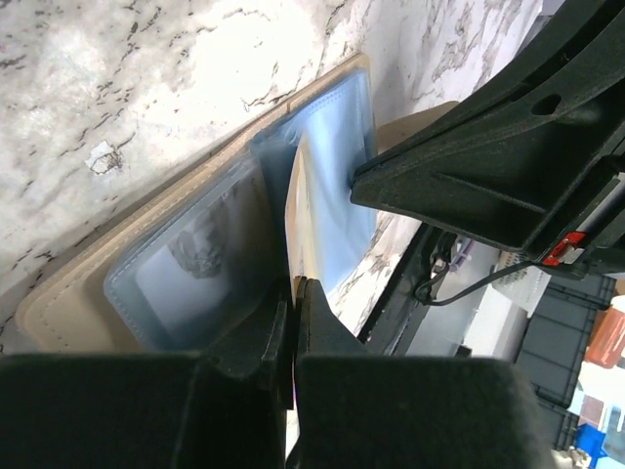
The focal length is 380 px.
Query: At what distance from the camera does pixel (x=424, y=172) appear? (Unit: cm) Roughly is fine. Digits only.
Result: 16
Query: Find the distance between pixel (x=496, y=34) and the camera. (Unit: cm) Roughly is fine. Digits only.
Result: 34
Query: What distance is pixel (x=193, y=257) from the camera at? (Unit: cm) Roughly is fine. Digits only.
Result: 11
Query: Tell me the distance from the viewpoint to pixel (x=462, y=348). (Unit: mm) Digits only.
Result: 786
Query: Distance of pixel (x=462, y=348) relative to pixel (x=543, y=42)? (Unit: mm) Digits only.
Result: 740
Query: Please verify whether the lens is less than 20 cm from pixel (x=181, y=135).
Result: Yes
